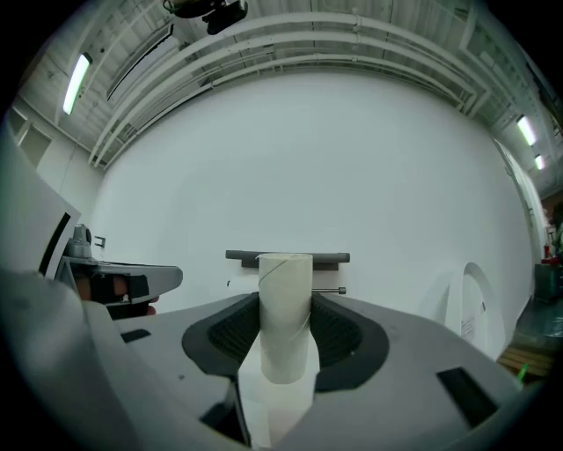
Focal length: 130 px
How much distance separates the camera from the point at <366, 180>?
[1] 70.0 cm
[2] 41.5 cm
2
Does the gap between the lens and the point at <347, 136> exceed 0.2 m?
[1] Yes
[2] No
1
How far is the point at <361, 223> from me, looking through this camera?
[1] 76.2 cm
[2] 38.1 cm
2
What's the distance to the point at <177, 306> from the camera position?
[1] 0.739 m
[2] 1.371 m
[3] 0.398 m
3
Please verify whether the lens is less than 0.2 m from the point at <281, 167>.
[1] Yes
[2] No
2
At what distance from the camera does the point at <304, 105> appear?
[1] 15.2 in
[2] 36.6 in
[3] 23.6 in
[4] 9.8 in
3
